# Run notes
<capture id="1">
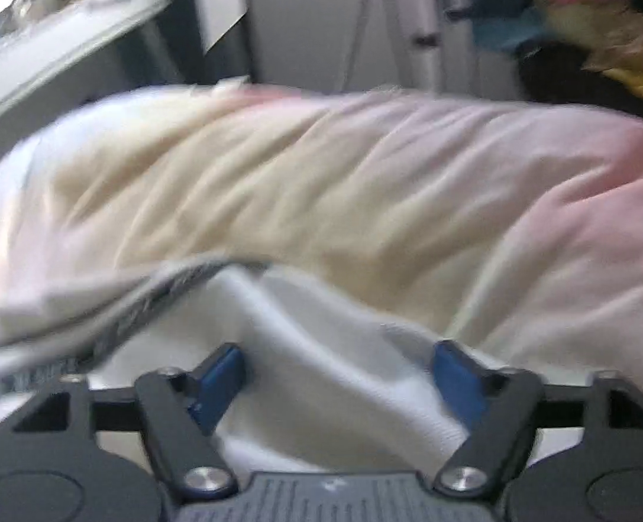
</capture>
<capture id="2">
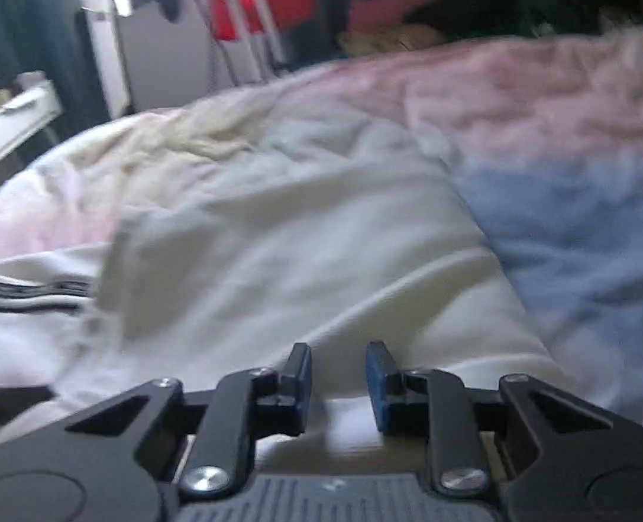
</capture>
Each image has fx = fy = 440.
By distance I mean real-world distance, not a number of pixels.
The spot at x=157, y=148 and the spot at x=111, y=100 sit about 71.3cm from each other.
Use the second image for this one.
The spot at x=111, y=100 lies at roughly 104.9cm from the camera.
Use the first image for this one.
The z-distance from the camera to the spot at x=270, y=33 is 143.6cm.
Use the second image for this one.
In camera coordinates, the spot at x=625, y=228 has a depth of 22.6cm.
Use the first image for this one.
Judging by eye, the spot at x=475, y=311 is 17.8cm from the camera.
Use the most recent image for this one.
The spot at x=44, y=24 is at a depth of 143.2cm.
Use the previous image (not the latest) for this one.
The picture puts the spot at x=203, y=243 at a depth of 23.8cm.
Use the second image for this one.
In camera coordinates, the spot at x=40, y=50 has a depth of 150.1cm.
